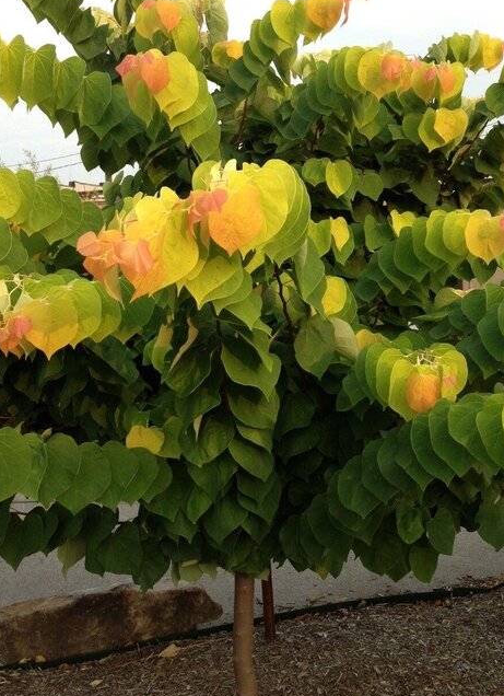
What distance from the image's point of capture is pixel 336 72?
2153 mm

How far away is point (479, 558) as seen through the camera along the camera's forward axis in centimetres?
550

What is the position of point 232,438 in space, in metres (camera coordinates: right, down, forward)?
(-0.04, 0.20, 1.72)

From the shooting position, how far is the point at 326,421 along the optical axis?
1.98 m

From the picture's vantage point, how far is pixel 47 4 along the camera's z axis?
237 centimetres

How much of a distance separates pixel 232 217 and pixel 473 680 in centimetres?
316

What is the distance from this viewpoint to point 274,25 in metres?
2.15

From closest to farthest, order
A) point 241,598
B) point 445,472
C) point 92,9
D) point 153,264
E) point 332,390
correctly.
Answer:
point 153,264
point 445,472
point 332,390
point 241,598
point 92,9

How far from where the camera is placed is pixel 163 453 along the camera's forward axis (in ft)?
5.96

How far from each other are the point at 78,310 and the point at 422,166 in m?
1.68

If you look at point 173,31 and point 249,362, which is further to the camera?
point 173,31

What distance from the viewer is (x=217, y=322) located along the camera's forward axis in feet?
5.13

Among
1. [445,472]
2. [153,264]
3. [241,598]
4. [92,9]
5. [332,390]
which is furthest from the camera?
[92,9]

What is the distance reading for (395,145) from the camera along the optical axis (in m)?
2.61

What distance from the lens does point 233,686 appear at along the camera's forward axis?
141 inches

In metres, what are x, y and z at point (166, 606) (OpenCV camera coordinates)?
(-0.47, 1.41, 4.26)

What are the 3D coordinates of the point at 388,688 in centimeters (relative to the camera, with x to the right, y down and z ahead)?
(61, 152, 346)

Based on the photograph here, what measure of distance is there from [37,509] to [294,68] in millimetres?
1849

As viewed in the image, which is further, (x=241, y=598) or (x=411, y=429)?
(x=241, y=598)

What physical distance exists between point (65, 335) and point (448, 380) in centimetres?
71

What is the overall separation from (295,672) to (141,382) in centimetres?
217

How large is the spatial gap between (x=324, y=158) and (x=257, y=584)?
11.4ft

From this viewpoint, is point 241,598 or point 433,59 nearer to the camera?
point 241,598
